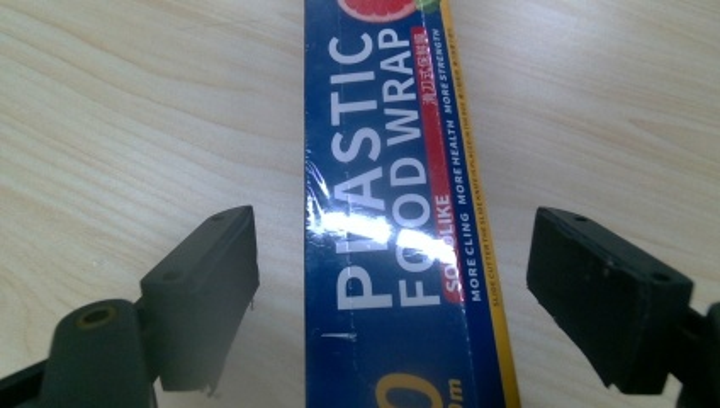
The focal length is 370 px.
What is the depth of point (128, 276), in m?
0.145
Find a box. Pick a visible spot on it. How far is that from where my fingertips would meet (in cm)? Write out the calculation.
Where the fingertips would meet: pixel (388, 225), depth ≈ 11.2 cm
Box: pixel (408, 344), depth ≈ 8.5 cm
Ahead = object depth - fingertip depth = 8.5 - 11.2 = -2.7 cm
Right of the fingertips ≈ 0.2 cm
Down from the fingertips ≈ 2.6 cm
Straight-line distance = √(ahead² + right² + down²) = √((-2.7)² + 0.2² + 2.6²) = 3.8 cm
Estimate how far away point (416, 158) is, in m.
0.100
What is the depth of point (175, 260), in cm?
7.0
